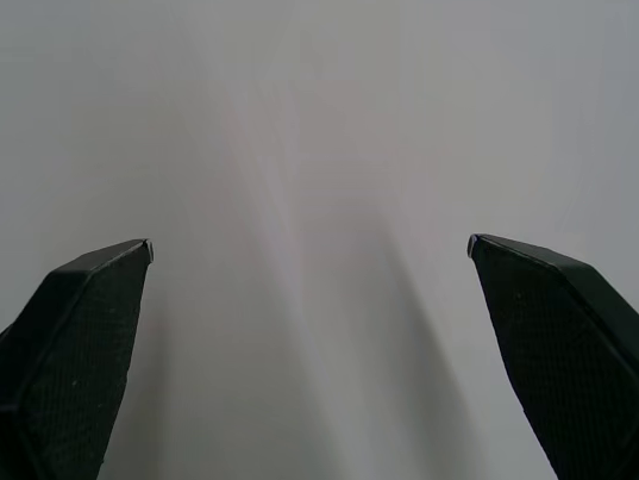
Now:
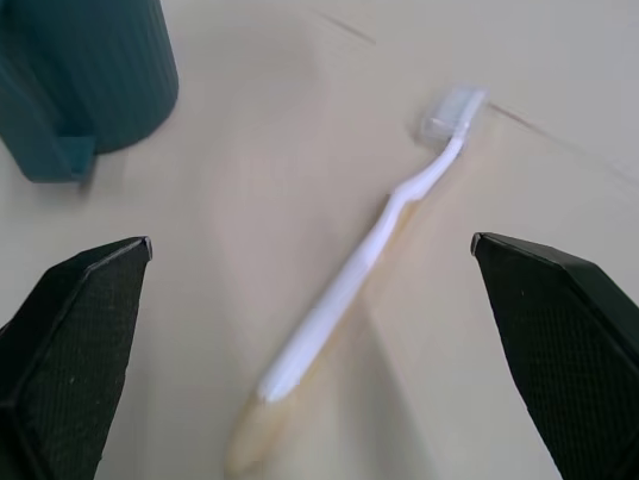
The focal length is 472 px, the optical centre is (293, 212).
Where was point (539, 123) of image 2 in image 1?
out of view
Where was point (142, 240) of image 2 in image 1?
on the gripper
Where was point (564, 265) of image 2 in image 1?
on the gripper
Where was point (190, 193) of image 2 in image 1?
out of view
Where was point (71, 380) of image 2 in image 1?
on the gripper
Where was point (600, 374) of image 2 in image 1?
on the gripper
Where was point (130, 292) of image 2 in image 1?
on the gripper
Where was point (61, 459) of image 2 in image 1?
on the gripper
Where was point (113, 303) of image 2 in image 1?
on the gripper
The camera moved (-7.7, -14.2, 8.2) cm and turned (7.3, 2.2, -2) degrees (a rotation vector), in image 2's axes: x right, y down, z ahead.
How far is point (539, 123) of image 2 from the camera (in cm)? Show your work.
In image 1: out of view, so can't triangulate
Estimated depth ~ 20.0 cm
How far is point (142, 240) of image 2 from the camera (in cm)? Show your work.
In image 1: it moves with the camera, so can't triangulate
Estimated depth ~ 10.1 cm
